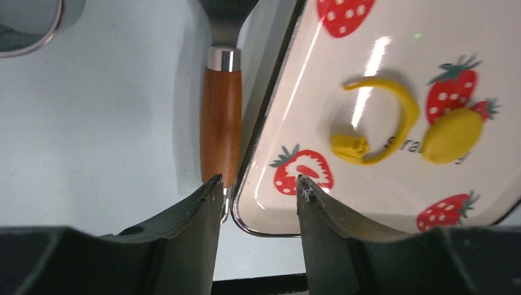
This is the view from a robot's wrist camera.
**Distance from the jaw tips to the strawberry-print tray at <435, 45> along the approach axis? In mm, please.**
Approximately 94 mm

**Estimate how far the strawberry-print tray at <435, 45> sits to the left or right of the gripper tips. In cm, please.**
Right 12.5 cm

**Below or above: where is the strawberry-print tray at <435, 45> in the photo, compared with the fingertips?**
Above

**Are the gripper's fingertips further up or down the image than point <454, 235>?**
Up

